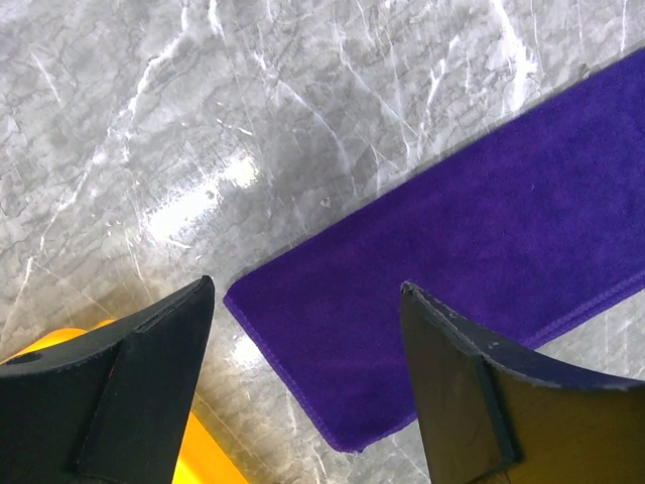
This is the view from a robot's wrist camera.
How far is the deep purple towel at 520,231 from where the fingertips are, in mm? About 172 mm straight-line.
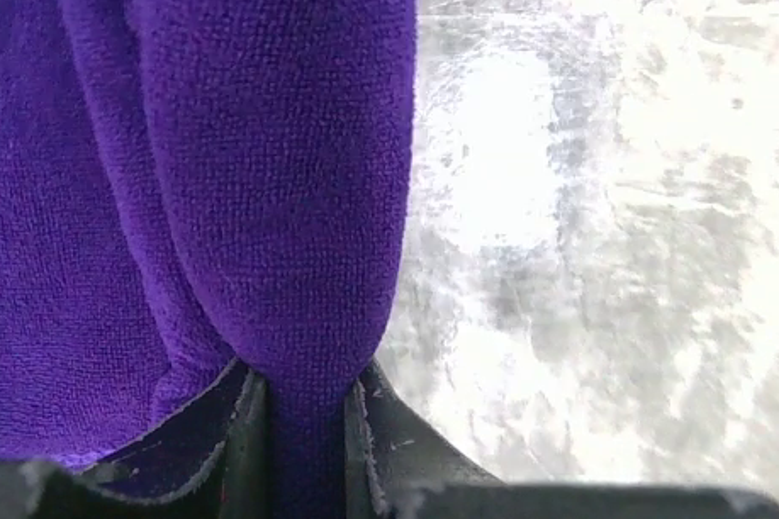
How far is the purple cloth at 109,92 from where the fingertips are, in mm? About 70 mm straight-line.
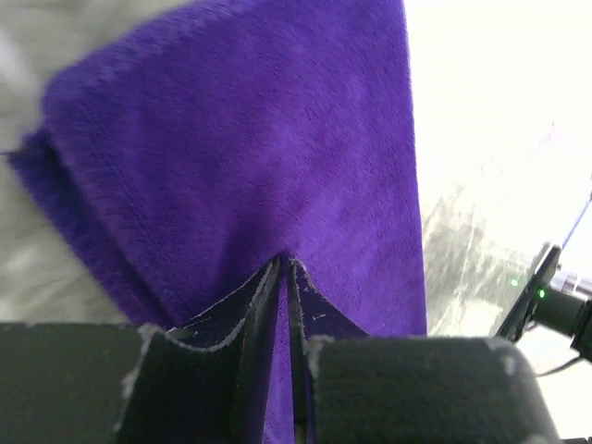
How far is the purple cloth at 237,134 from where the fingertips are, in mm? About 57 mm straight-line.
